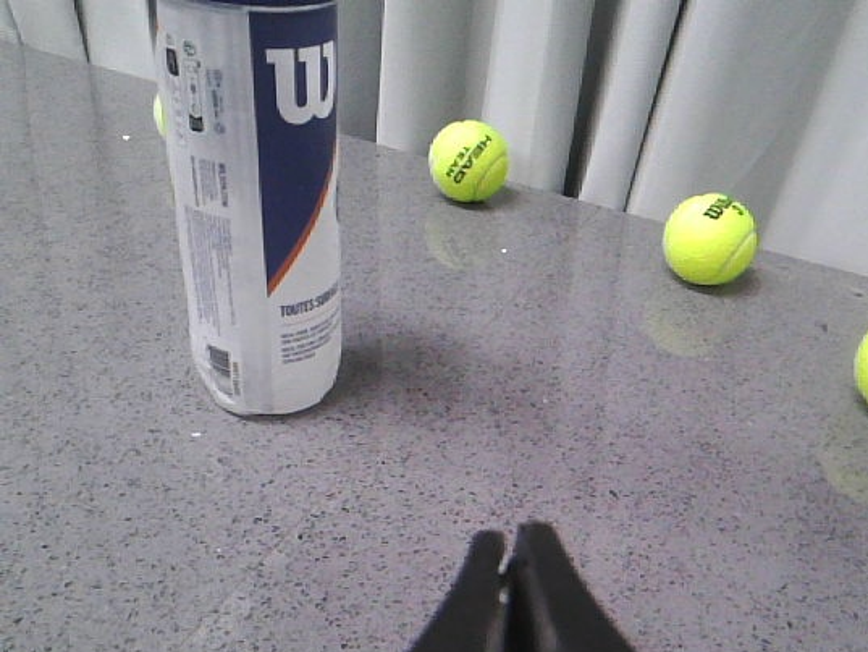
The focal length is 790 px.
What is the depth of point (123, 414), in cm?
40.1
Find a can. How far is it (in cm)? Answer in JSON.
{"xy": [246, 68], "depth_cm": 30.4}
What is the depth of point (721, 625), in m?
0.339
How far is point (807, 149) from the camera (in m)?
0.659
